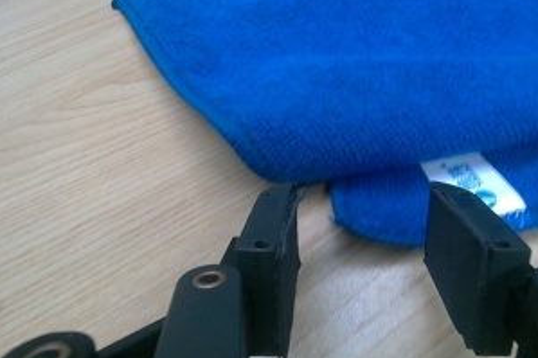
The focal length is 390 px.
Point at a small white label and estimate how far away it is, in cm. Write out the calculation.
Position in the image: (466, 170)
Opposite edges: (439, 158), (524, 202)
Span in pixels = √((524 - 439)² + (202 - 158)²) = 96 px
Physical span ≈ 2.8 cm
Depth = focal length × physical span / span in pixels = 390 × 2.8 / 96 = 11.4 cm
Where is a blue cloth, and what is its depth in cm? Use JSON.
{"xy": [357, 76], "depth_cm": 13.7}
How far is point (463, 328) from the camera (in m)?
0.08
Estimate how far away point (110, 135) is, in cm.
15.0
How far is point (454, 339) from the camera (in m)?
0.10
